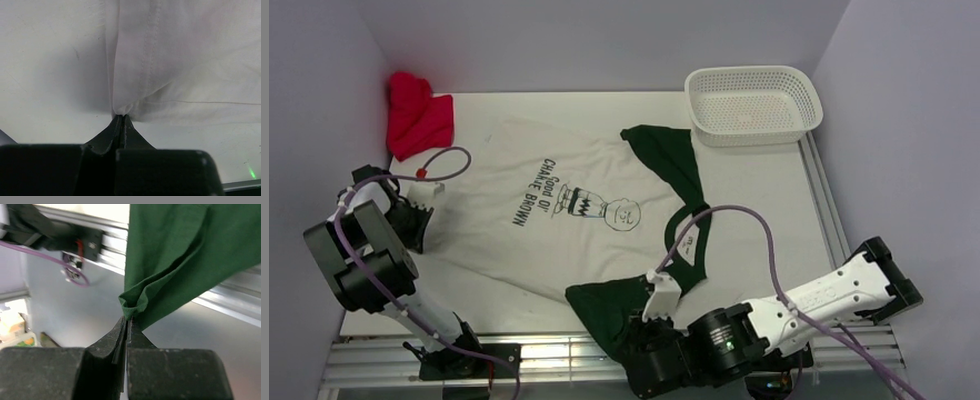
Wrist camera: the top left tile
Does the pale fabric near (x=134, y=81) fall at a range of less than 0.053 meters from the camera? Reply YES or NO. NO
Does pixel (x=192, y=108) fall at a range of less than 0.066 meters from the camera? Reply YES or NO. NO
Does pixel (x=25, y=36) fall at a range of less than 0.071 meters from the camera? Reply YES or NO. NO
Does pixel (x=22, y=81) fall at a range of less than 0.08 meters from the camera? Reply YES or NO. NO
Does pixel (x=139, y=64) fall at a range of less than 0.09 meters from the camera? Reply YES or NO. NO
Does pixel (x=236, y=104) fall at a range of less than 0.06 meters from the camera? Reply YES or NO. NO
